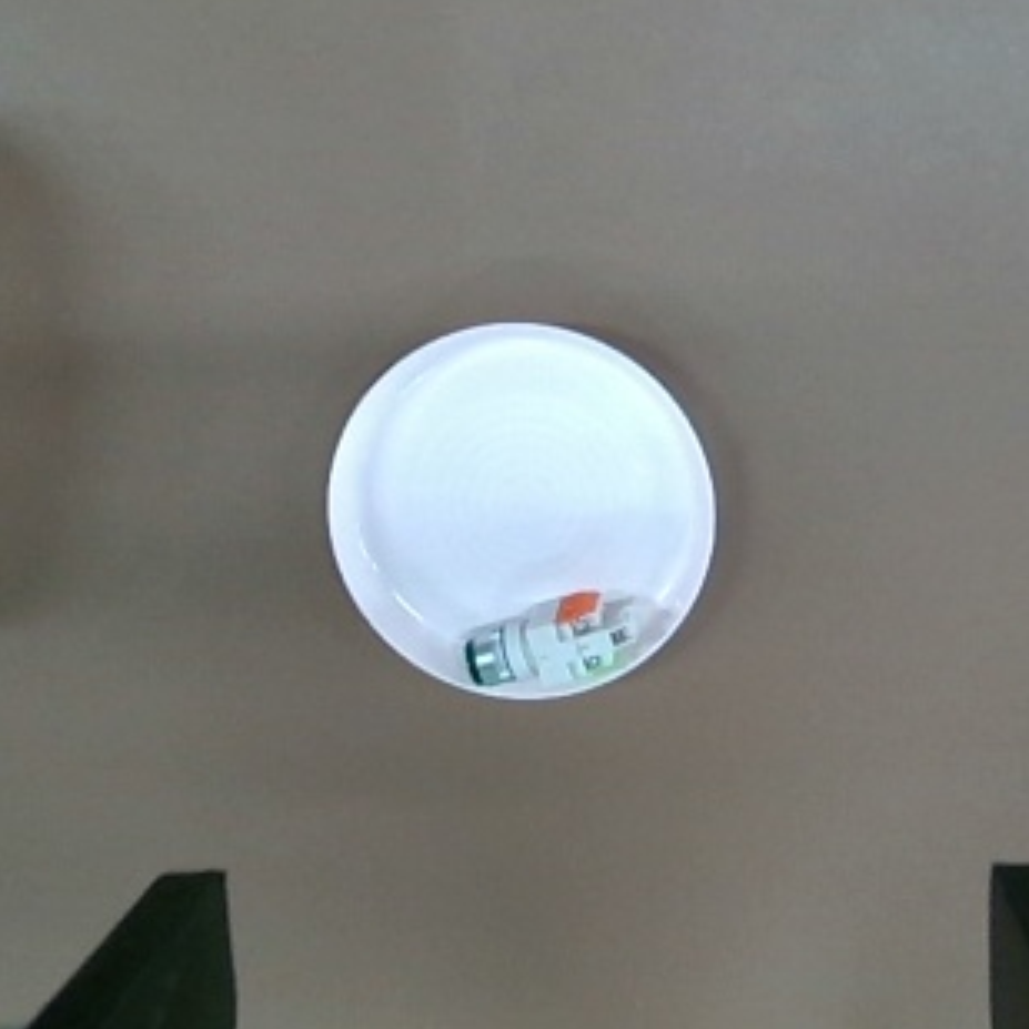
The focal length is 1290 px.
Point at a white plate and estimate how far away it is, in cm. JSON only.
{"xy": [524, 467], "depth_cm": 62.1}
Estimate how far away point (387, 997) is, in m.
0.682
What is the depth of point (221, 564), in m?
0.640
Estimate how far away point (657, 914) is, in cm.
66.7
